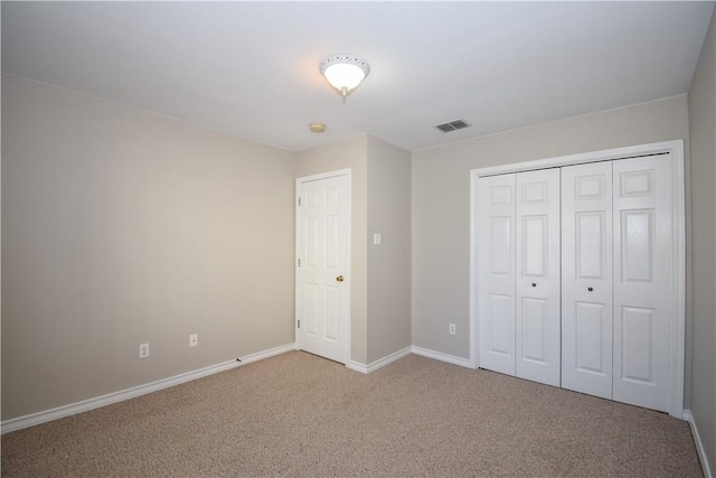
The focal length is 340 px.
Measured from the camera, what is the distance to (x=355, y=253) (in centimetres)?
356

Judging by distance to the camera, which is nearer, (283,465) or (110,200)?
(283,465)

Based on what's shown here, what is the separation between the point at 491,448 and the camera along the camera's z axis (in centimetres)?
219

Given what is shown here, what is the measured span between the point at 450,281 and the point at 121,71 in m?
3.40

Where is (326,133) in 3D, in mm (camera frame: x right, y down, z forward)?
(-327, -1079, 3486)

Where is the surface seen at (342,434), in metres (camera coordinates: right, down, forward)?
(-0.10, 1.35, 2.33)

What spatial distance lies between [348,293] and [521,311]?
174 cm

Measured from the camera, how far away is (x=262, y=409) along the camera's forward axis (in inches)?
105

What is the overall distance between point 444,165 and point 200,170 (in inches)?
101

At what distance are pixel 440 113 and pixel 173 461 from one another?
3.17 metres

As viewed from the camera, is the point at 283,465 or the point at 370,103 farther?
the point at 370,103

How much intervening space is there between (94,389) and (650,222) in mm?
4571

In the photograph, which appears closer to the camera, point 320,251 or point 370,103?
point 370,103

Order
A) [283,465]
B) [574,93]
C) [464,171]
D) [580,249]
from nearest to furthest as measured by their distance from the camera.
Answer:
[283,465]
[574,93]
[580,249]
[464,171]

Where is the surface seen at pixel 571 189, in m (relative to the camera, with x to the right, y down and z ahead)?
(1.92, -0.44, 3.06)

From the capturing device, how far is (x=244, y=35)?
1.87m

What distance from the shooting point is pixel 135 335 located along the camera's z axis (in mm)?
2869

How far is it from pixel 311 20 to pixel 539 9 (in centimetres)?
114

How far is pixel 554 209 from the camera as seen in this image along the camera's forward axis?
3.14 m

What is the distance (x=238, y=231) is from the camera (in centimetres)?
362

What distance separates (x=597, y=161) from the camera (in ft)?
9.63

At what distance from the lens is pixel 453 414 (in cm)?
261

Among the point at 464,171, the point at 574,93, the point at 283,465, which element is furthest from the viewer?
the point at 464,171
